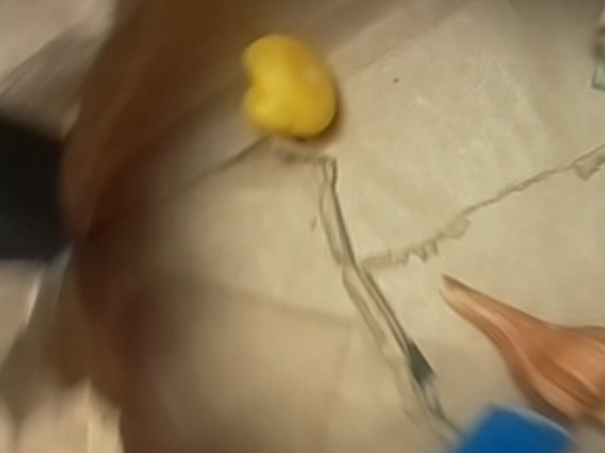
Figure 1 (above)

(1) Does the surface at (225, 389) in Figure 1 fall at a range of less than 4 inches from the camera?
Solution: no
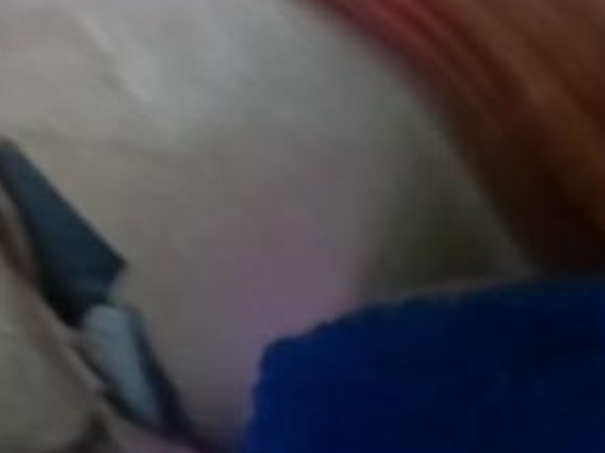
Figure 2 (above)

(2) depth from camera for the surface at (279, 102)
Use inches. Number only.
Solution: 2.5
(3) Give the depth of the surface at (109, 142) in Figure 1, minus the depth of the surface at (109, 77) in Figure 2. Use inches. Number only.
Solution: 5.8
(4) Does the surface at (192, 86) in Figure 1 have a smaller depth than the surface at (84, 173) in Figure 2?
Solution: no
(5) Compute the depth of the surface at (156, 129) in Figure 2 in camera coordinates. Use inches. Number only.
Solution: 2.6
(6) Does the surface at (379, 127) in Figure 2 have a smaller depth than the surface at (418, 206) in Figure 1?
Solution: yes
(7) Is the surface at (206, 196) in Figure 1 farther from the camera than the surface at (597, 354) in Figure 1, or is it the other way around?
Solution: surface at (206, 196) in Figure 1
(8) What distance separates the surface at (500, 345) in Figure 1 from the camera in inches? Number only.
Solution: 8.0
